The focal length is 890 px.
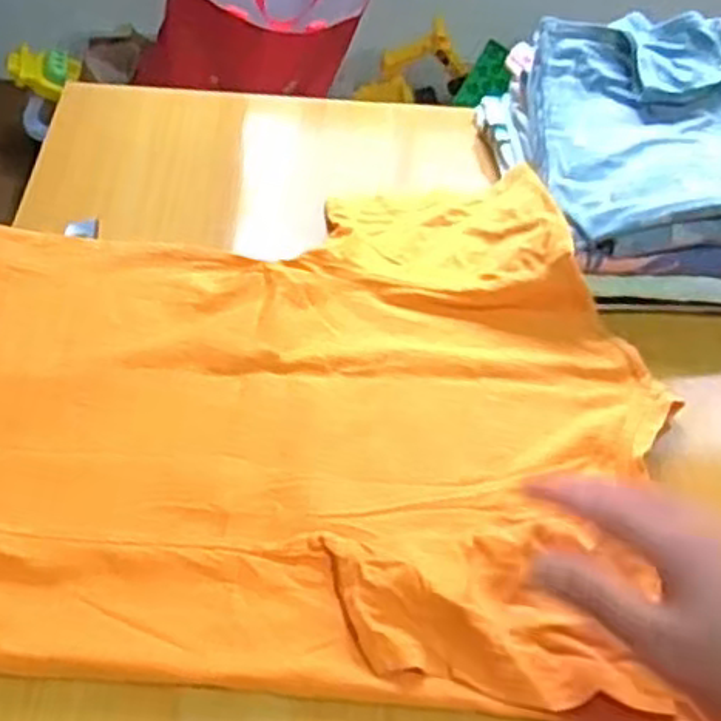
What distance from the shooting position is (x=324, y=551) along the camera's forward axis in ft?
1.576

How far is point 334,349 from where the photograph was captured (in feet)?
1.959

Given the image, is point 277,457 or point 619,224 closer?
point 277,457

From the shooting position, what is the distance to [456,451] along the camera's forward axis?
21.92 inches

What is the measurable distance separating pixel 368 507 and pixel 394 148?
419mm

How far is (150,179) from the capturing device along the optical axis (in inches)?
27.97

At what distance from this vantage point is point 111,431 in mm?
523

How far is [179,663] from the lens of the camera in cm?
43.3

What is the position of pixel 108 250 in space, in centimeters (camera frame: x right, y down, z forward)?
(-18.3, -7.9, 63.7)

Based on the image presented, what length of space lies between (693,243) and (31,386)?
0.448m

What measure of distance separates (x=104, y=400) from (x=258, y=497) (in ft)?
0.384

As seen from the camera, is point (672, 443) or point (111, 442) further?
point (672, 443)

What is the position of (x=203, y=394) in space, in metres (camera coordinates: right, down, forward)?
(-0.099, 0.021, 0.553)

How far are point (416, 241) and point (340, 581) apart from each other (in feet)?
1.013

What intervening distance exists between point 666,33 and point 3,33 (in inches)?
42.42

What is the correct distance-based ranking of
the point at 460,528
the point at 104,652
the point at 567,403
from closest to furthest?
the point at 104,652
the point at 460,528
the point at 567,403

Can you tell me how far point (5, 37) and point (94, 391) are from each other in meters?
1.099

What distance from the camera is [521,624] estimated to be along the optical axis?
47.3cm

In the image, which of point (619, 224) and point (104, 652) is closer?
point (104, 652)

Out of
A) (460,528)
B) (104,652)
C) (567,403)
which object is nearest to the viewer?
(104,652)

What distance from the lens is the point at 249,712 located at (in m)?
0.425

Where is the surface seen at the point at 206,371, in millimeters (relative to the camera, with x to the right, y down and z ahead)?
(-100, 7, 569)

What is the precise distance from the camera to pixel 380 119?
0.827m
